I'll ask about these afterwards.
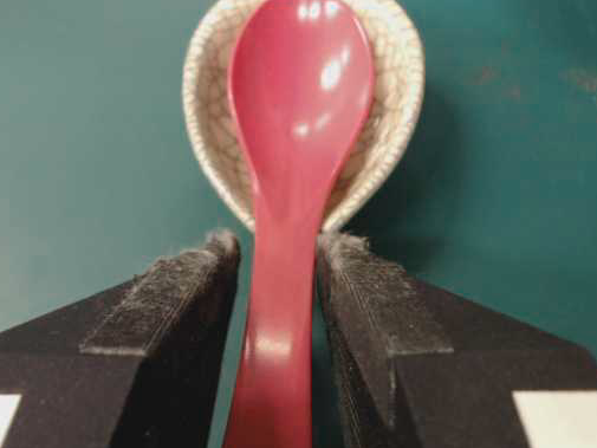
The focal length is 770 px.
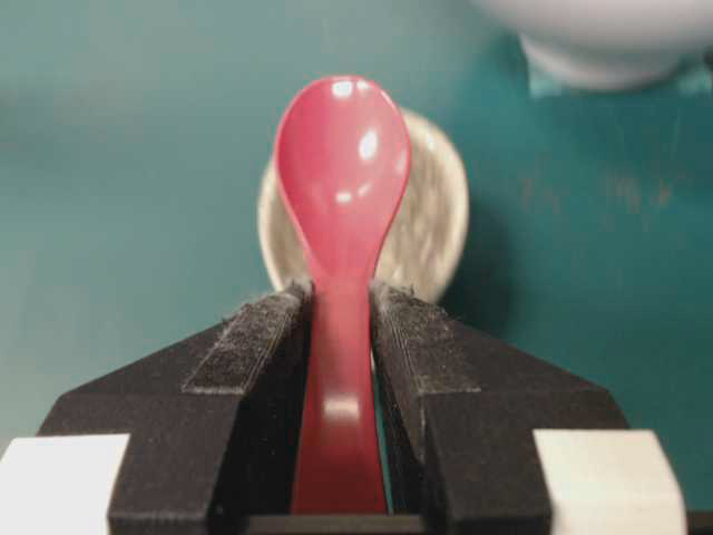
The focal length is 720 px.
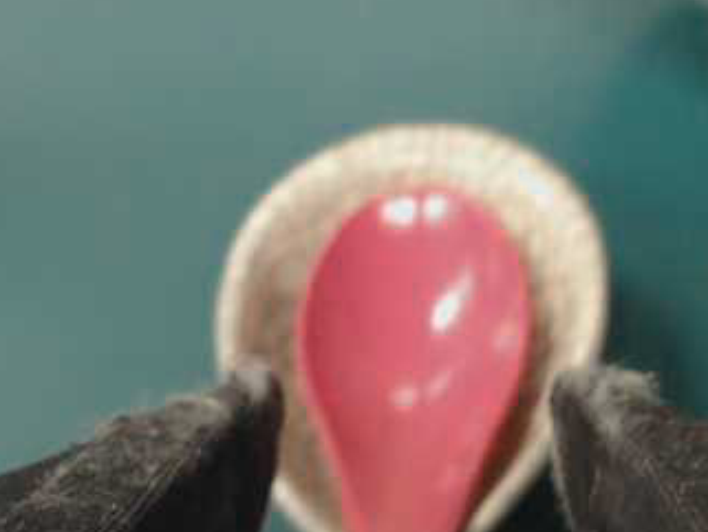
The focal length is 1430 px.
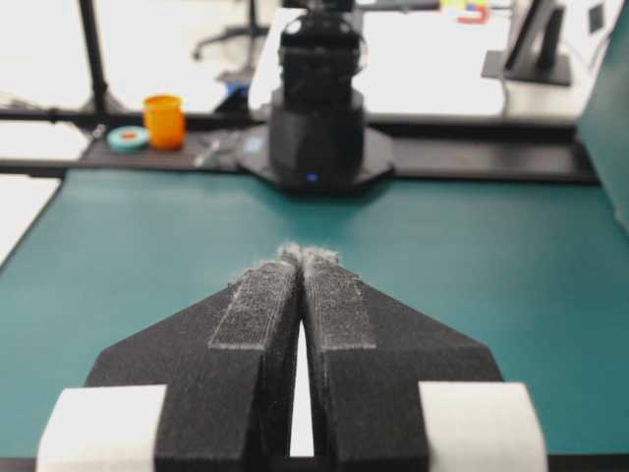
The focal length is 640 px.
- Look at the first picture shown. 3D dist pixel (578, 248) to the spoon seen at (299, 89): 8 centimetres
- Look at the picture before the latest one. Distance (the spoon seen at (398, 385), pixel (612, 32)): 12 centimetres
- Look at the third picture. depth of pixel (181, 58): 32 centimetres
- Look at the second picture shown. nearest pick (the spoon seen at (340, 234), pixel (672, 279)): the spoon seen at (340, 234)
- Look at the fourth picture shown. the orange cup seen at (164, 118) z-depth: 79 centimetres
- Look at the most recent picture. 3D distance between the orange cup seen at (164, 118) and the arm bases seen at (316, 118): 21 centimetres
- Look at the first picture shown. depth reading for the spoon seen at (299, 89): 21 centimetres
